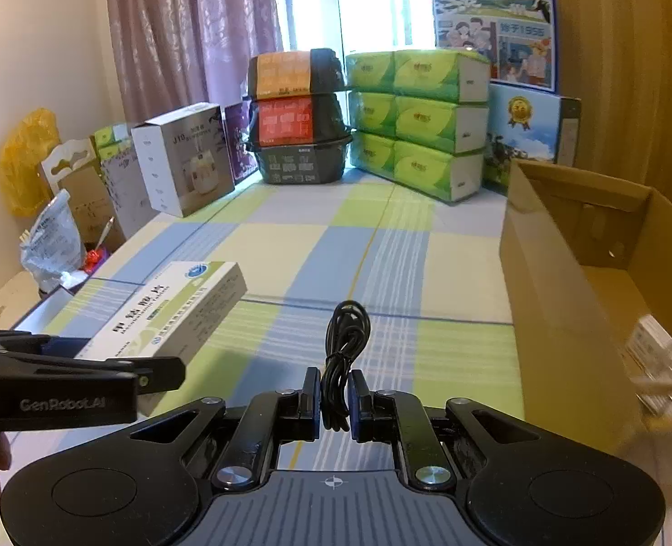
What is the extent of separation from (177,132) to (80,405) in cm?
53.4

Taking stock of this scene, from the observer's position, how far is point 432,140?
0.504m

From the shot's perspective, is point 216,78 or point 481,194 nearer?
point 481,194

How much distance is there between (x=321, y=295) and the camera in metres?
0.371

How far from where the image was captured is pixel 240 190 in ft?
2.161

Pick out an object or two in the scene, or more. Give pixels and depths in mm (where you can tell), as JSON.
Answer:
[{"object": "cardboard box", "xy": [561, 273], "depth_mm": 185}, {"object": "coiled cable", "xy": [345, 345]}]

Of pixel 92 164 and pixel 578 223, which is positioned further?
pixel 92 164

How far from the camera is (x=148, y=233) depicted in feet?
1.788

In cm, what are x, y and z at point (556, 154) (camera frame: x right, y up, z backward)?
(35.7, 19.8, -44.5)

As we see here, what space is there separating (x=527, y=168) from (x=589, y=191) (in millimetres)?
89

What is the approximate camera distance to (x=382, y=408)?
0.310 ft

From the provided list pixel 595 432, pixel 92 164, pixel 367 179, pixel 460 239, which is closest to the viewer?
pixel 595 432

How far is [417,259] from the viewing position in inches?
16.24

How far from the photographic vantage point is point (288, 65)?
520 millimetres

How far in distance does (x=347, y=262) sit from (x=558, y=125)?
15.81 inches

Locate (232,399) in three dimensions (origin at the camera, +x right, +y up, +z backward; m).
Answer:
(-0.088, -0.106, -0.264)

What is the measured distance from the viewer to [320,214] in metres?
0.535

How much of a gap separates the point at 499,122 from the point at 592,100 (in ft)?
0.908
